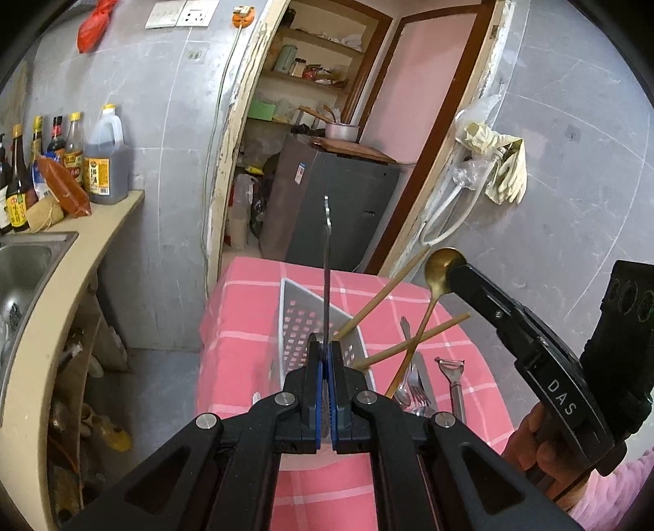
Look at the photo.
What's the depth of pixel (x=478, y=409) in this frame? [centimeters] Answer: around 32.5 centimeters
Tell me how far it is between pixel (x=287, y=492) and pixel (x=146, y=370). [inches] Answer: around 39.0 inches
